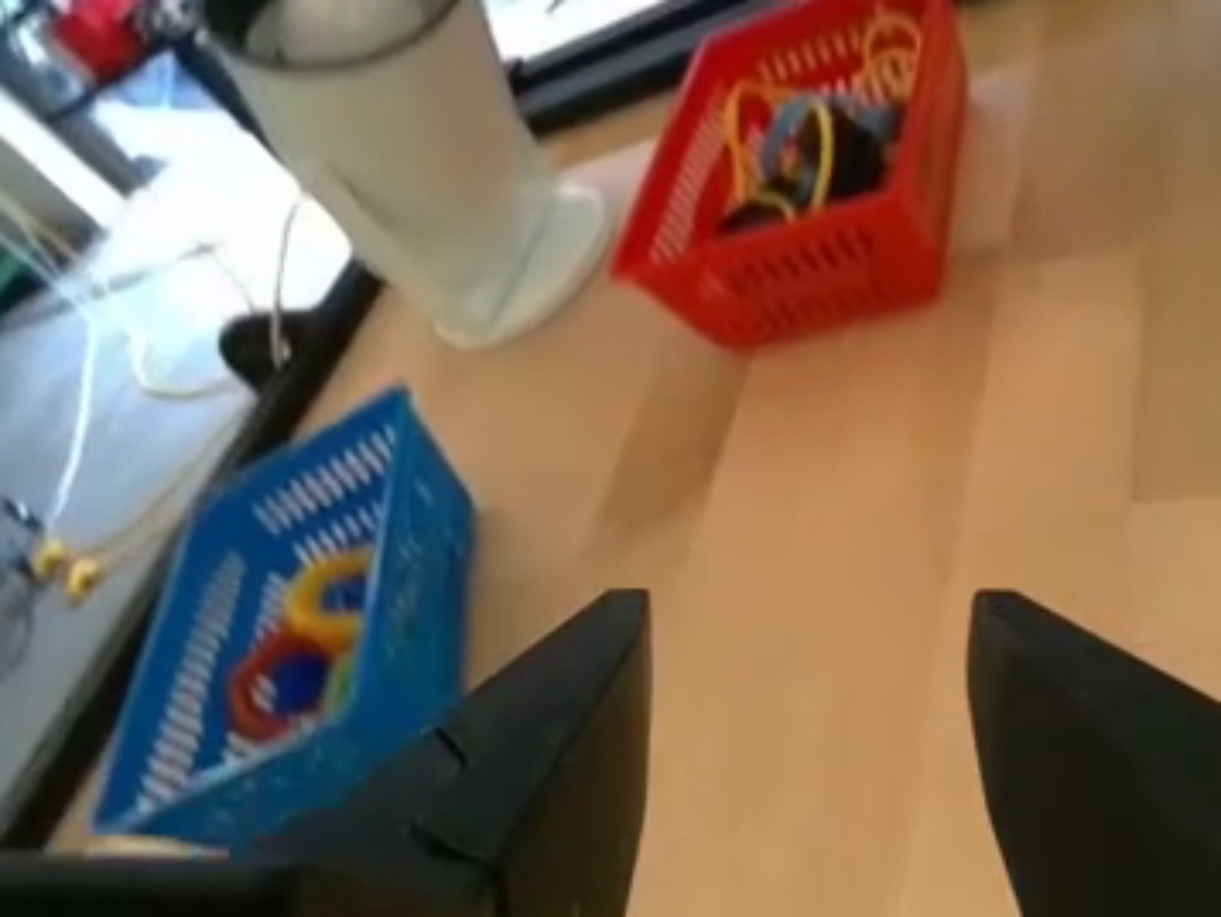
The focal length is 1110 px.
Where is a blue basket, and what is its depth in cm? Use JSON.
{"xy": [395, 491], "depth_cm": 37.9}
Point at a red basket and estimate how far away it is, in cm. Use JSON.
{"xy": [774, 282], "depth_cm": 37.8}
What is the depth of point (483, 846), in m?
0.059
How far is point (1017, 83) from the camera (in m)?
0.433
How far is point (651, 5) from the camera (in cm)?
65.1
